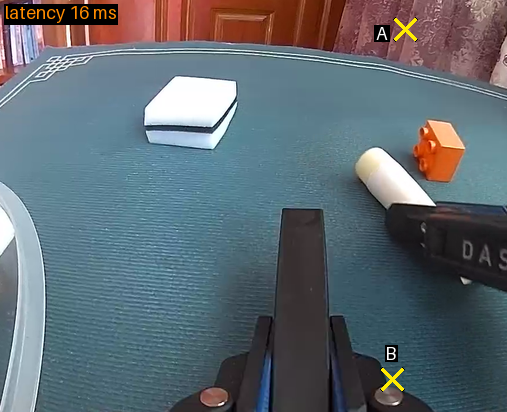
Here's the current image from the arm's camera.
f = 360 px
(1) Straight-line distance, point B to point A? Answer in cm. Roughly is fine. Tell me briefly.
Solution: Around 62 cm, point to point.
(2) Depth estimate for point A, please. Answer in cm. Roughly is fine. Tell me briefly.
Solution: It's roughly 55 cm from the lens.
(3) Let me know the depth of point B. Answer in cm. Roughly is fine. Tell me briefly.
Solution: It's 12 cm away.
